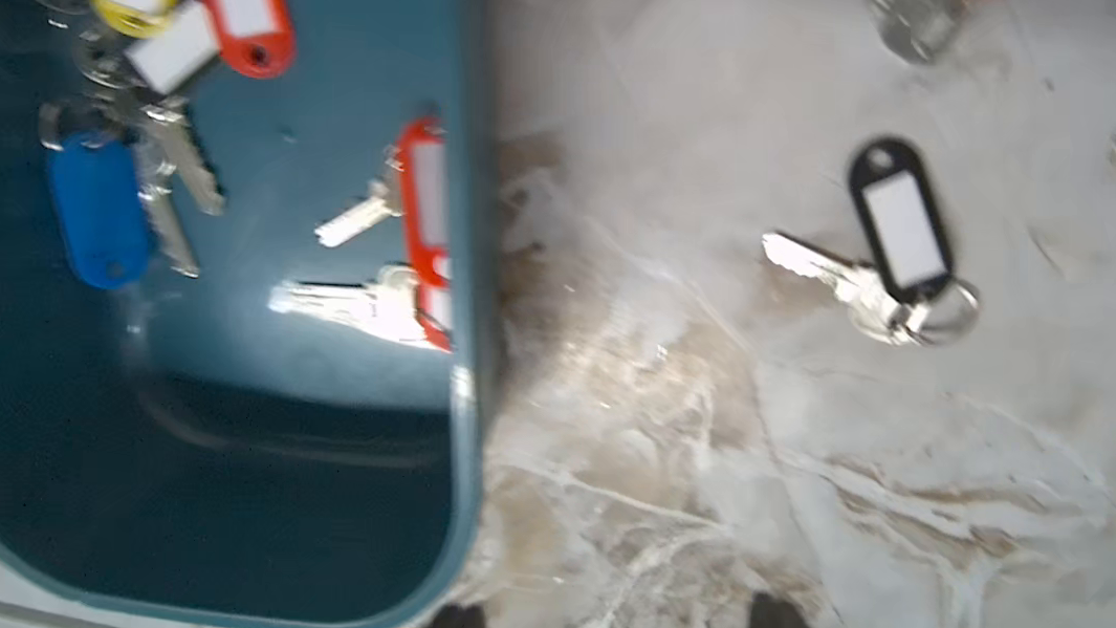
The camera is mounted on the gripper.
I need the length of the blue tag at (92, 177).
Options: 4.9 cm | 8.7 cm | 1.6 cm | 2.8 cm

4.9 cm

